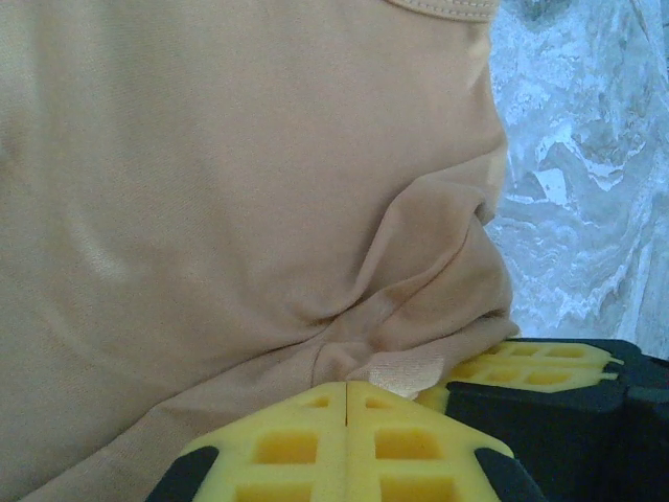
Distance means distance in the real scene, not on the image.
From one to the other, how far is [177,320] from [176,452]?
32 millimetres

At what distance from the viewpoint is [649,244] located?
0.319m

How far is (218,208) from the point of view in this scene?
10.5 cm

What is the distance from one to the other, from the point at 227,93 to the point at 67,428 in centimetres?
8.6

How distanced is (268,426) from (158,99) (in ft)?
0.250

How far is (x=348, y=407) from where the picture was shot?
7.6 centimetres

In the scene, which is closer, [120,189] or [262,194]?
[120,189]

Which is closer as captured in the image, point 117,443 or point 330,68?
point 117,443

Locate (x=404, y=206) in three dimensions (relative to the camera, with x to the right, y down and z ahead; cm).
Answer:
(2.1, -1.5, 13.7)

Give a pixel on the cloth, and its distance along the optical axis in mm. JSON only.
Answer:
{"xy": [262, 209], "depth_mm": 113}

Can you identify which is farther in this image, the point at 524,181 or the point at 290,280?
the point at 524,181

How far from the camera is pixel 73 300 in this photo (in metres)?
0.086

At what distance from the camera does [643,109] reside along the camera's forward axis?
0.304 meters

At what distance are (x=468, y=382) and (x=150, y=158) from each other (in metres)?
0.099

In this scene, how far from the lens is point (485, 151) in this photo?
0.579ft

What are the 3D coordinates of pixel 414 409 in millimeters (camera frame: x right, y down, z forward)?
(14, 29, 75)

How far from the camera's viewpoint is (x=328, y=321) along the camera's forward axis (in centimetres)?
12.4

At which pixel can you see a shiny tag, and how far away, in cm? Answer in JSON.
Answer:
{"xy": [402, 370], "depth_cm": 10.8}

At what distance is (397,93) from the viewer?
0.146 m
